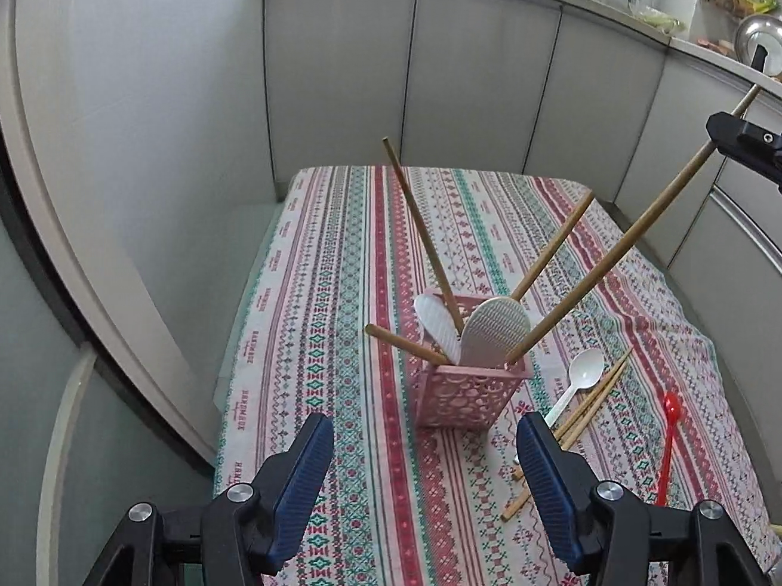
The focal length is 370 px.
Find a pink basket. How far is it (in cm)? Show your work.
Position in the image: (466, 398)
Edge pixels: (416, 399), (513, 392)
Apparent size = sqrt((513 - 416)**2 + (399 - 392)**2) = 97 px
Physical size ~ 7.5 cm
Depth = focal length * physical size / apparent size = 370 * 7.5 / 97 = 28.6 cm
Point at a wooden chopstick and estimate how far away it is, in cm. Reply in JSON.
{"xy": [449, 293], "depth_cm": 27.9}
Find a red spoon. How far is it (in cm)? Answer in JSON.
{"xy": [671, 403], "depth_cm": 36.1}
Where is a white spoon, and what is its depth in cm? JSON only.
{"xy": [585, 371], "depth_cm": 36.8}
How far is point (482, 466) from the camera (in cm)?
30.3
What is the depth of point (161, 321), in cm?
28.1
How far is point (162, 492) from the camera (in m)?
0.27
